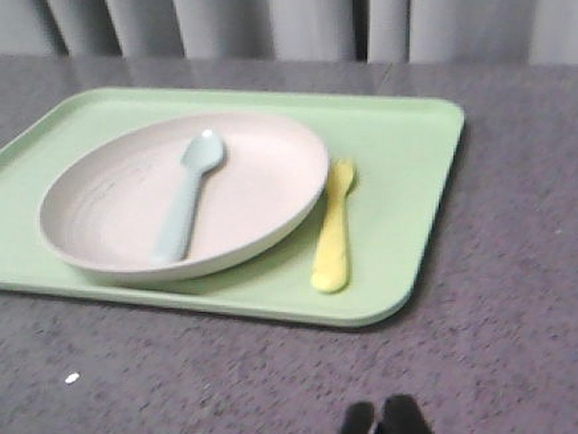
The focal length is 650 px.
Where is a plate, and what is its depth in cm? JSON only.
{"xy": [104, 211], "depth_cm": 47.2}
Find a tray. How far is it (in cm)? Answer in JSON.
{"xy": [401, 140], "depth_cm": 53.2}
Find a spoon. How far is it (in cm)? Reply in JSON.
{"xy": [203, 155], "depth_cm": 51.1}
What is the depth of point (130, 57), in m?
0.72
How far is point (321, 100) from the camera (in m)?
0.58
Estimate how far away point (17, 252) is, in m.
0.45
